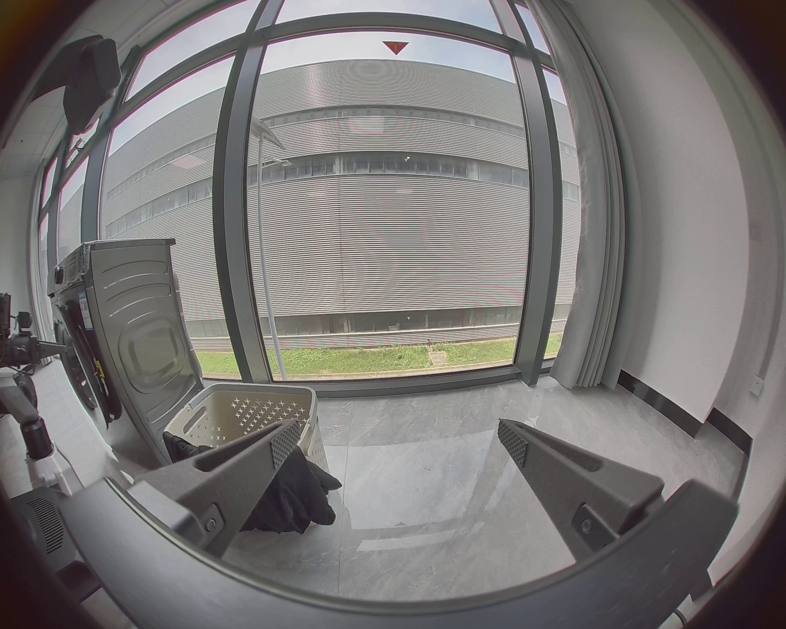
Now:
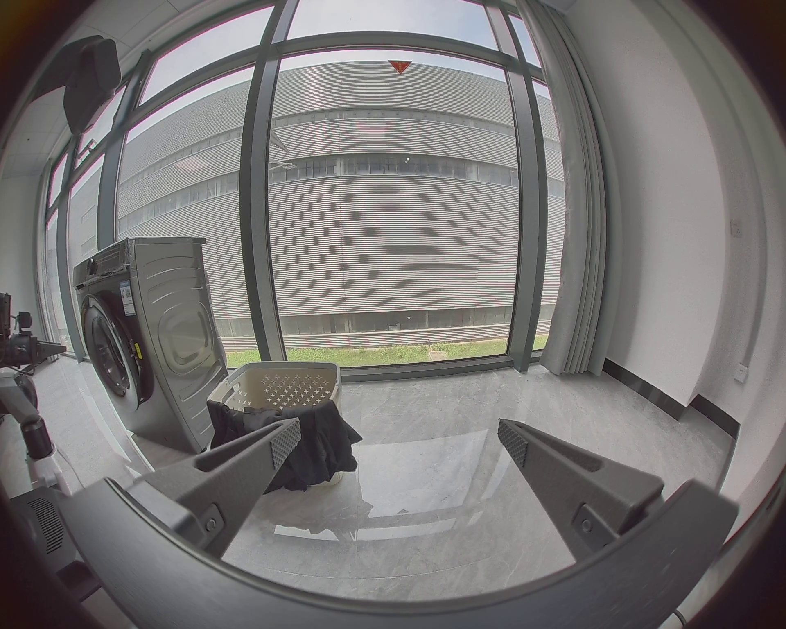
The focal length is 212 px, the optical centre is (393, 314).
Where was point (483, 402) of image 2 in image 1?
[489, 423]
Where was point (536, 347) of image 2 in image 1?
[547, 354]
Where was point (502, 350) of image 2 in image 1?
[508, 356]
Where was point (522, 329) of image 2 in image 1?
[533, 334]
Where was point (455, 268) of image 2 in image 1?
[457, 270]
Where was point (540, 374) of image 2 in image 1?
[551, 387]
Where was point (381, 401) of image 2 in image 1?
[373, 422]
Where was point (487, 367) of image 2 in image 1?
[493, 381]
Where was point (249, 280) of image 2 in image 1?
[223, 285]
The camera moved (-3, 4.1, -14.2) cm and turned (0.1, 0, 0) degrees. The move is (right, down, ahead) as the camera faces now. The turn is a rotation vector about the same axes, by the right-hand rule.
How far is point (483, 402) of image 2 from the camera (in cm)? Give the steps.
Match in image 1: (489, 423)
Lens distortion: too large to triangulate
Depth by eye ≈ 95.3 cm
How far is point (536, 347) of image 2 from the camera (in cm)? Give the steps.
Match in image 1: (547, 354)
Lens distortion: too large to triangulate
Depth by eye ≈ 125.9 cm
